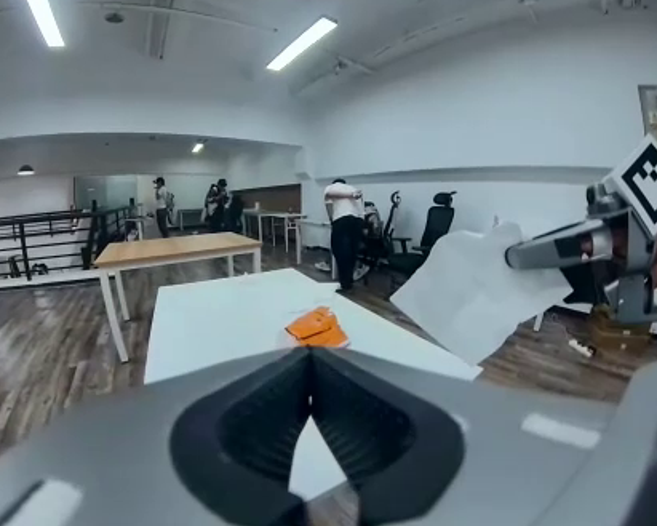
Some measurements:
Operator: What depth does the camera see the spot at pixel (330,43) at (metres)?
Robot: 2.286 metres
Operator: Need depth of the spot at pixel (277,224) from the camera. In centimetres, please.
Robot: 493.2 centimetres
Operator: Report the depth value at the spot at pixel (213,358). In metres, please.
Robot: 0.473 metres
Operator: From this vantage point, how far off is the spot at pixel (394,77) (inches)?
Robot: 99.3 inches
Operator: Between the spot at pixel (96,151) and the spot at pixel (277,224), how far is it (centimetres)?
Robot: 400.8 centimetres
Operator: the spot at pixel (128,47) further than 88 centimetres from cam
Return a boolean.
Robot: true
